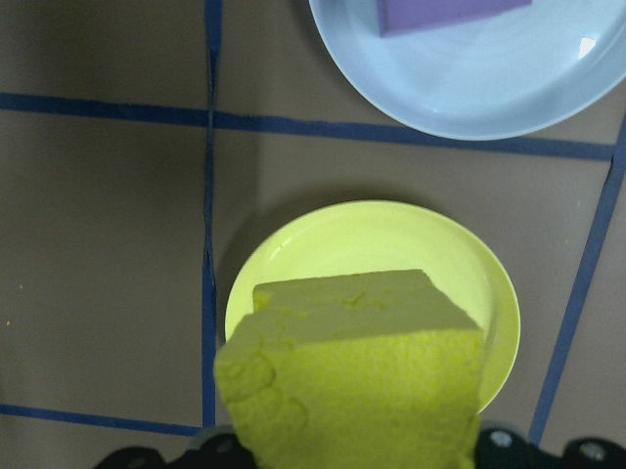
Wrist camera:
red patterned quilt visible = No.
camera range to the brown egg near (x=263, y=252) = No brown egg visible.
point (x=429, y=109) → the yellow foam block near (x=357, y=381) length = 199 millimeters.
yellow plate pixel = (x=391, y=254)
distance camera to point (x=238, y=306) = 306 millimeters.
